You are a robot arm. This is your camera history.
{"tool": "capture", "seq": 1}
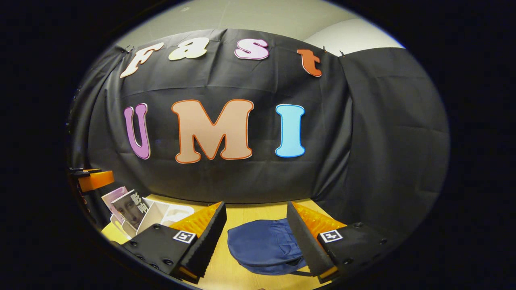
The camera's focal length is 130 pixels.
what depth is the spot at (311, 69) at About 620 millimetres.
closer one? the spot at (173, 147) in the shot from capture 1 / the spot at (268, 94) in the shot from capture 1 The spot at (173, 147) in the shot from capture 1.
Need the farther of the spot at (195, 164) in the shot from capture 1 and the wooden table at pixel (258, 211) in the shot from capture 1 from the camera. The wooden table at pixel (258, 211) in the shot from capture 1.
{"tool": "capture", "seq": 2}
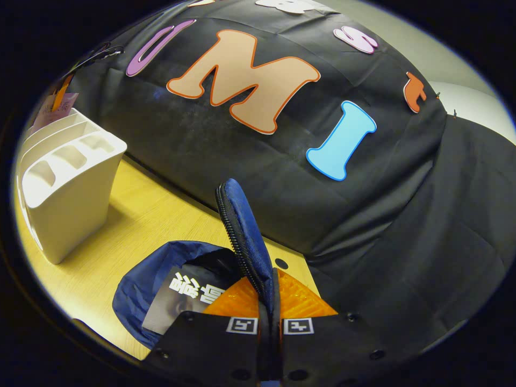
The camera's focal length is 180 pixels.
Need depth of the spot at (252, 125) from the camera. About 458 millimetres.
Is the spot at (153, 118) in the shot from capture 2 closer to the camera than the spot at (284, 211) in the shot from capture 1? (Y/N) Y.
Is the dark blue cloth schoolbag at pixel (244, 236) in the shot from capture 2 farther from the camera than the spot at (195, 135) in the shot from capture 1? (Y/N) N.
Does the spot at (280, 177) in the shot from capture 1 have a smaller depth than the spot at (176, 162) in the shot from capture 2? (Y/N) N.
